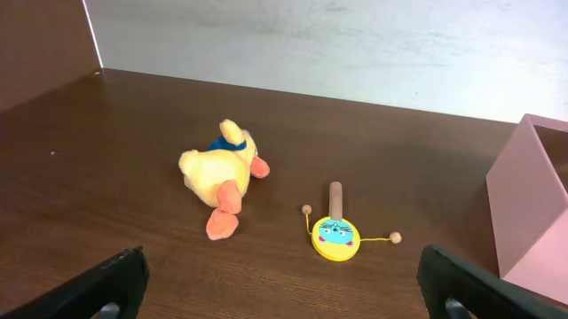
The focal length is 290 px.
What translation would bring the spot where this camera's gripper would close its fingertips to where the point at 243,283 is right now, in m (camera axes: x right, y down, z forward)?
(-0.036, 0.078, 0.164)

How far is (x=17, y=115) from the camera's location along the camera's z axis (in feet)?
1.541

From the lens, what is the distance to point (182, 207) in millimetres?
329

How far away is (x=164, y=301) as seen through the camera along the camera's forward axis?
0.791 feet

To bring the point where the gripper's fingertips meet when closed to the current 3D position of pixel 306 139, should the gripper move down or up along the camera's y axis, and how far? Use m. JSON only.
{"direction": "up", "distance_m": 0.067}

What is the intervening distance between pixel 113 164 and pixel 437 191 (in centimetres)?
43.6

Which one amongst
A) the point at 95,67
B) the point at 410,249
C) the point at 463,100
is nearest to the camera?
the point at 410,249

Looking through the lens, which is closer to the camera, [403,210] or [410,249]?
[410,249]

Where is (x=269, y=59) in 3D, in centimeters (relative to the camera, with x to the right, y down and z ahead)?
(-3.2, -20.5, 58.6)

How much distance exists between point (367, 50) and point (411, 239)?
0.373m

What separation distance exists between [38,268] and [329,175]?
32.5 centimetres

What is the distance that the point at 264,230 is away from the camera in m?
0.311

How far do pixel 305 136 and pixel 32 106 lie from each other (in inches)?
18.86

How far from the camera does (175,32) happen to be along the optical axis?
0.586 m

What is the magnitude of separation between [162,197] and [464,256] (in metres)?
0.340

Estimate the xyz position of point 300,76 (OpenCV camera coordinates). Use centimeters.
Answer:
(3.2, -17.3, 59.4)

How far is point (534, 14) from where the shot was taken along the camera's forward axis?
1.527 ft

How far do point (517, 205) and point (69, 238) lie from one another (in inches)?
17.73

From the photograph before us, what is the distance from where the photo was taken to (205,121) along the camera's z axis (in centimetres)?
49.5

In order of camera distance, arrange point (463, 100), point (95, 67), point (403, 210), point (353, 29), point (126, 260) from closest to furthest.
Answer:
point (126, 260), point (403, 210), point (353, 29), point (463, 100), point (95, 67)

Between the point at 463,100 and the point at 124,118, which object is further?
the point at 463,100

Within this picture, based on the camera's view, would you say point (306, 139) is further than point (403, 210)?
Yes

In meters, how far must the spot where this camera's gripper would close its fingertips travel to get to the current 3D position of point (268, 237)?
0.215

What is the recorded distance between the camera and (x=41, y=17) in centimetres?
51.3

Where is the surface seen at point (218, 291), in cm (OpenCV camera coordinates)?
(-5.8, 11.5, 25.1)

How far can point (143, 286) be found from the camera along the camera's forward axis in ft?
0.310

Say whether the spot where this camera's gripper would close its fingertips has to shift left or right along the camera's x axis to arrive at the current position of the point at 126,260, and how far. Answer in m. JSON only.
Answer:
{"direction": "left", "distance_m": 0.046}
